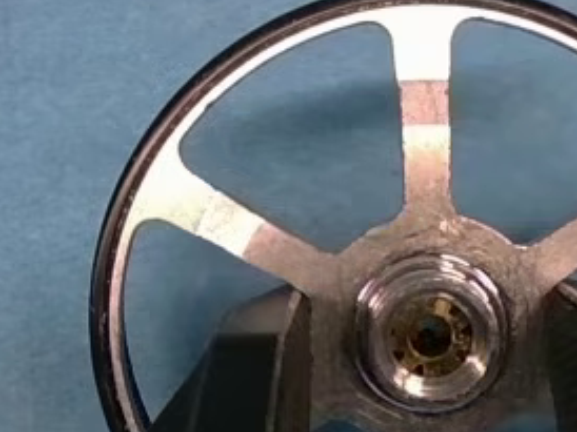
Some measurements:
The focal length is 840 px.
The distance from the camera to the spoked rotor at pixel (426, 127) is 4.3 inches.
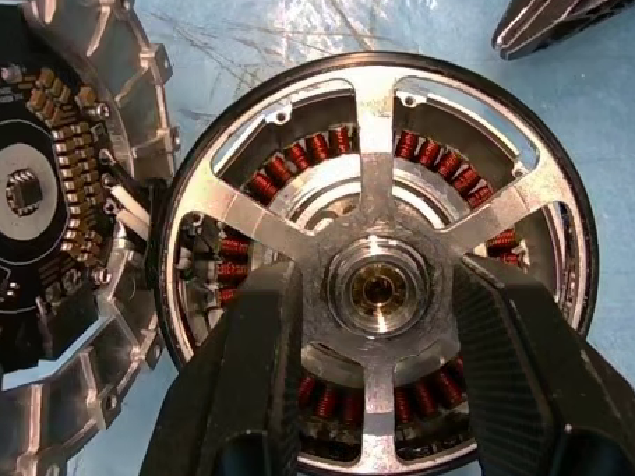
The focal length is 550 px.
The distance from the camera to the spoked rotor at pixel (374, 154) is 4.3 inches.
